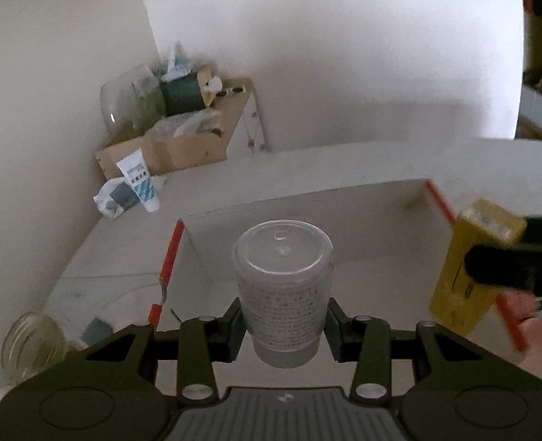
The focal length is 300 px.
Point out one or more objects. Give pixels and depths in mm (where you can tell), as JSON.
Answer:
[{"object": "clear plastic cup", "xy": [283, 283]}, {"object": "glass jar", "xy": [31, 346]}, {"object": "white table", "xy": [525, 176], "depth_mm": 409}, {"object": "cluttered low cabinet", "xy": [232, 112], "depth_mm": 864}, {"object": "open red cardboard box", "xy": [171, 253], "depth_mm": 283}, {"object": "yellow carton", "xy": [457, 302], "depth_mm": 131}]

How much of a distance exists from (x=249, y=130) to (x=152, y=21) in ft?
2.13

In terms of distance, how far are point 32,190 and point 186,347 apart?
604 millimetres

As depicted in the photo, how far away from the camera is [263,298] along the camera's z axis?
104 millimetres

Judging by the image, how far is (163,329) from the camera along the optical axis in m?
0.23

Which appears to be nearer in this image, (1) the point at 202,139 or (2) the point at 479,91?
(1) the point at 202,139

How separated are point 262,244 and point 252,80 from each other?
3.744 feet

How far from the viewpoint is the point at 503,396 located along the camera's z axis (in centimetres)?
4.2

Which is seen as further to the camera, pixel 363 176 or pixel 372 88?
pixel 372 88

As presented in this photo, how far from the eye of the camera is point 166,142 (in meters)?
0.63

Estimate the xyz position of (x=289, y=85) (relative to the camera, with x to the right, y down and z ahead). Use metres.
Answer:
(0.068, -0.543, 1.108)

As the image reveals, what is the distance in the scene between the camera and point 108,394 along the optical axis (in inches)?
2.05

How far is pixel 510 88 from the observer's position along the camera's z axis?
37.51 inches

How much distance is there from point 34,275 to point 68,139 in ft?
1.06

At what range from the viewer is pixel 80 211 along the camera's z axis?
1.965 feet

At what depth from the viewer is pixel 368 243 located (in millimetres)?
338

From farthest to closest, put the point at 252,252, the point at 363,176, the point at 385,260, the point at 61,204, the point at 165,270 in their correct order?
the point at 61,204, the point at 363,176, the point at 385,260, the point at 165,270, the point at 252,252

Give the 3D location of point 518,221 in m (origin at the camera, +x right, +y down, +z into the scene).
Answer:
(0.118, -0.001, 0.106)
